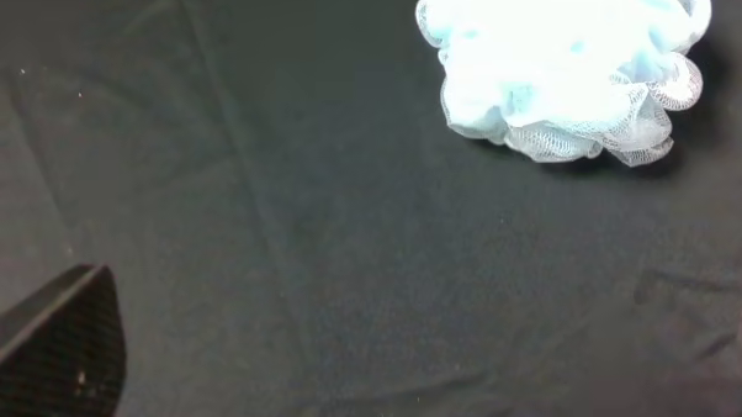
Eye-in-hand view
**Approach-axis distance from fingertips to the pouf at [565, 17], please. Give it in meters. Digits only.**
0.219

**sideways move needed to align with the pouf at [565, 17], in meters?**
right by 0.070

